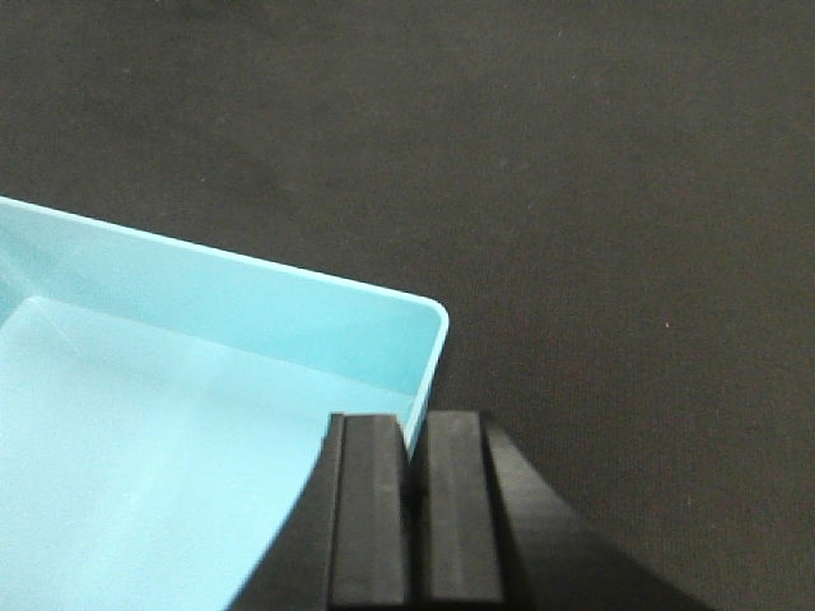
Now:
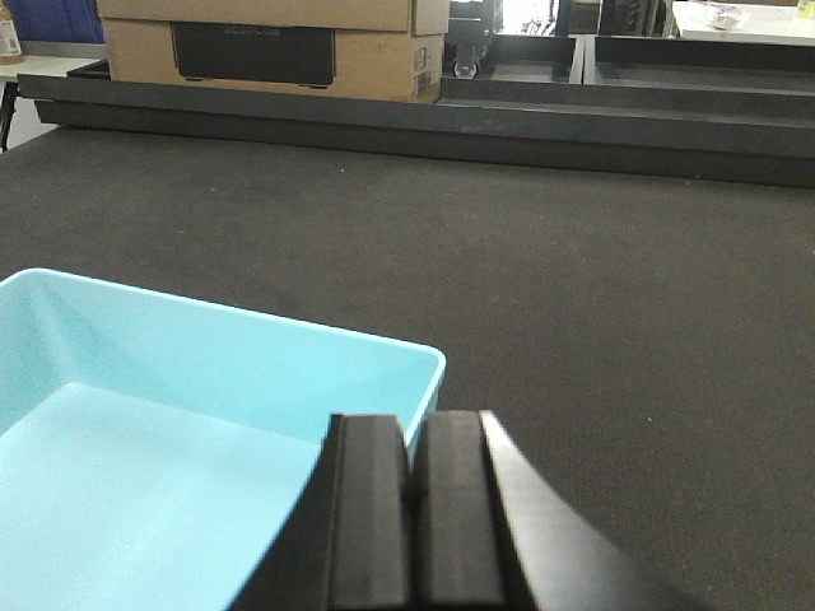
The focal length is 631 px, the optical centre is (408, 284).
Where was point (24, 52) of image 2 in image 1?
out of view
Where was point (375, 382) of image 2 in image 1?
[369, 325]
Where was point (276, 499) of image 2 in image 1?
[273, 438]
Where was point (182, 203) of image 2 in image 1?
[123, 23]
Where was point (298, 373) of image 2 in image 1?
[282, 310]
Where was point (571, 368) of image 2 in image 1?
[584, 259]
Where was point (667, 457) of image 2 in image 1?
[683, 373]
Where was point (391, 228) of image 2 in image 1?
[378, 57]
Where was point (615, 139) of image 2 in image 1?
out of view
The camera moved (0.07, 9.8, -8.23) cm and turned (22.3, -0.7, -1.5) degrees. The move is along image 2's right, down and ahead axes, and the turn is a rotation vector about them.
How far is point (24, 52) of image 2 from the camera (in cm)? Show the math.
Match in image 1: out of view, so can't triangulate
Estimated depth ≈ 180.0 cm
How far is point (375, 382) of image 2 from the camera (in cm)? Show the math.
Match in image 1: (369, 325)
Lens distortion: small
Corrected for the turn = (369, 325) rotated by (-22.3, 0.7, 1.5) degrees = (368, 591)
Parallax in y = 591 - 382 = 209 px
Pixels from centre = 591 - 284 = 307 px
Depth = (focal length · move down - pixels from centre · move ahead) / parallax = (631 · 9.8 - 307 · (-8.23)) / 209 = (6183.8 - (-2526.61)) / 209 = 8710.41 / 209 = 41.7 cm
